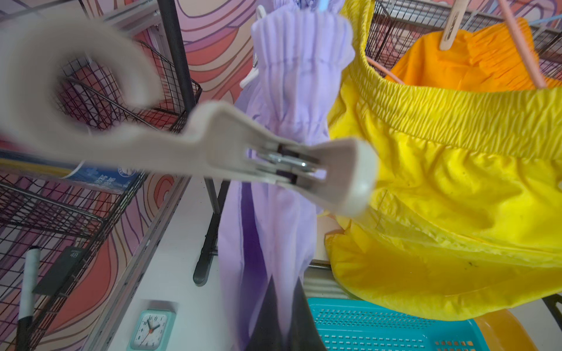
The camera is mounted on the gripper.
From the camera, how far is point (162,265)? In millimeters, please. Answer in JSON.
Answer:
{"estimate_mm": 460}
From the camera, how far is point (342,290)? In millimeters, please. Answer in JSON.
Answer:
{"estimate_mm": 470}
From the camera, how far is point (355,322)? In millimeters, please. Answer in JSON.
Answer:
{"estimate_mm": 409}
